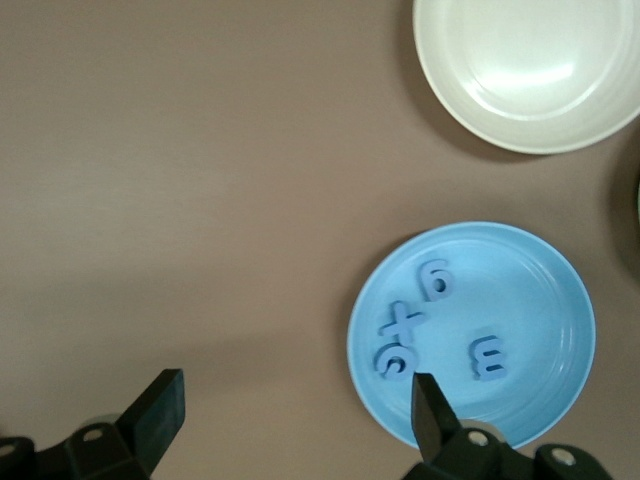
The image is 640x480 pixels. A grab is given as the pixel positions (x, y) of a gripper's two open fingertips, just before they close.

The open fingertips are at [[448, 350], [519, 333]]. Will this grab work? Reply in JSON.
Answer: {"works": true}

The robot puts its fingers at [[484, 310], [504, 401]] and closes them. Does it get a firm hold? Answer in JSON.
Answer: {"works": false, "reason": "blocked"}

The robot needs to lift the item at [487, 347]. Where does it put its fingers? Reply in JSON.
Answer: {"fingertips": [[458, 365], [516, 351]]}

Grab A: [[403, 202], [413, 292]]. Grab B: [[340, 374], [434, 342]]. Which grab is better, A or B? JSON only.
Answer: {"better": "B", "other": "slips"}

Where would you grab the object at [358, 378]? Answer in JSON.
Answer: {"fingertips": [[441, 215], [444, 304]]}

